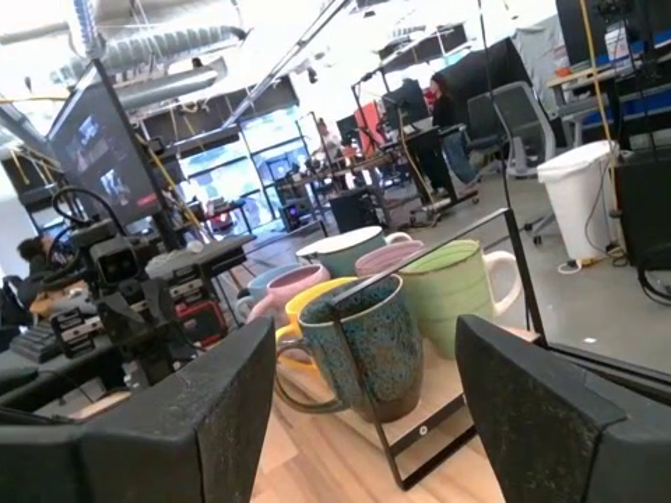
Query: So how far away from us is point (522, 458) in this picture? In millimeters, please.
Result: The camera is 78mm from point (522, 458).
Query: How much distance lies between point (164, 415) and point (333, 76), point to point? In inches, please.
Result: approx 227.7in
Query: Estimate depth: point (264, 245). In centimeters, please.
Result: About 503.0cm from the camera.
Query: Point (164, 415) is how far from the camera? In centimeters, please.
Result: About 6.0cm from the camera.
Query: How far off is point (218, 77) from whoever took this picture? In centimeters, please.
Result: Approximately 522.9cm.
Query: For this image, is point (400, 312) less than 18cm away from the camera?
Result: no
